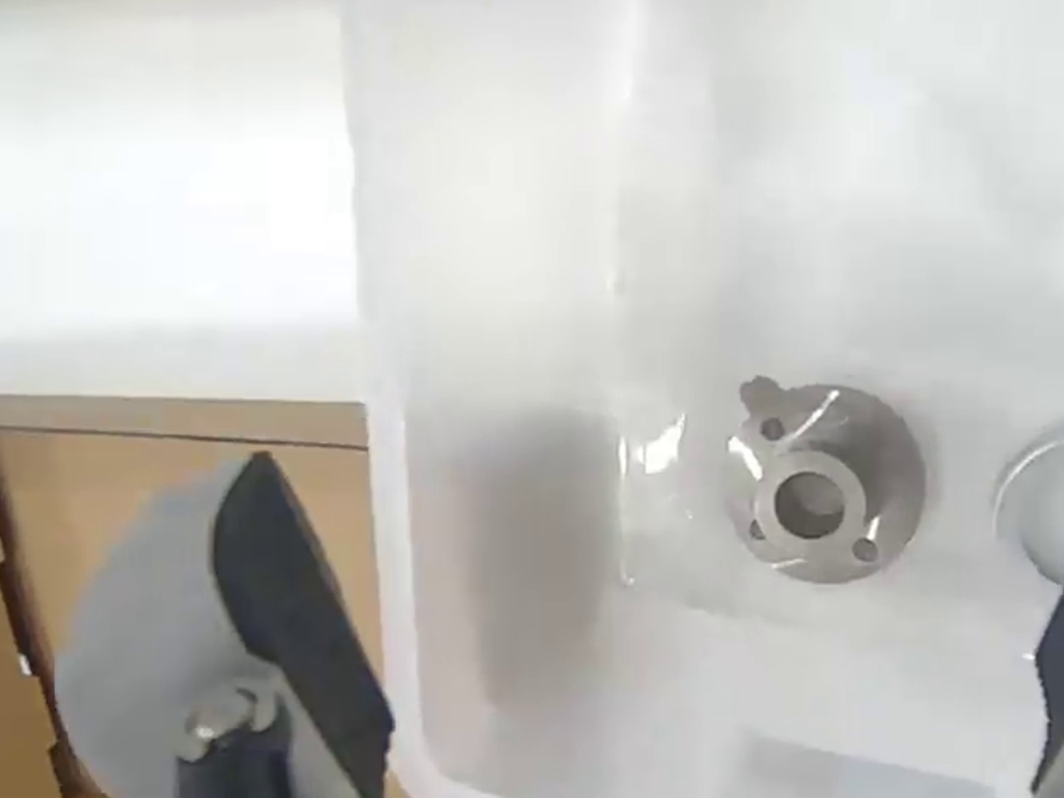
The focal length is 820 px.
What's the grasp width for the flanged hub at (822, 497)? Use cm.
5.2 cm.
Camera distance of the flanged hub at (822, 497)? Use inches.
8.5 in.
